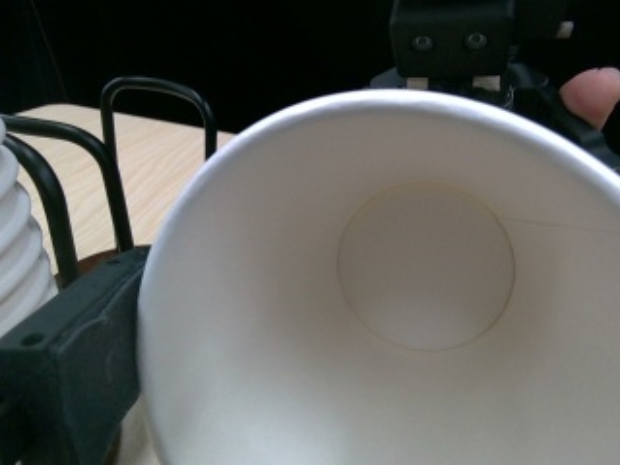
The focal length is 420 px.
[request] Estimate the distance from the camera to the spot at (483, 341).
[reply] 0.093 meters
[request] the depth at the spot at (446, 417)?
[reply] 0.086 meters
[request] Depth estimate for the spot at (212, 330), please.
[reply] 0.082 meters
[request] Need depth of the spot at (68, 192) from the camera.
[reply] 0.387 meters
